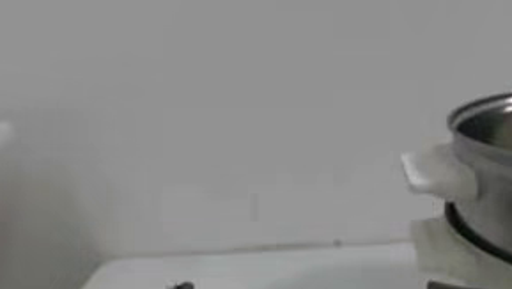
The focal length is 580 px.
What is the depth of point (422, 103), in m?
0.725
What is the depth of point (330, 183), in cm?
75.9
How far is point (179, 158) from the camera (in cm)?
76.2
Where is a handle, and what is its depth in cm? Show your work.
Position in the image: (440, 176)
Edges: (408, 184), (470, 168)
Size in pixels = √((470 - 408)² + (184 - 168)²) = 64 px
Real size ≈ 4.3 cm
Depth = focal length · real size / size in pixels = 580 · 4.3 / 64 = 39.0 cm
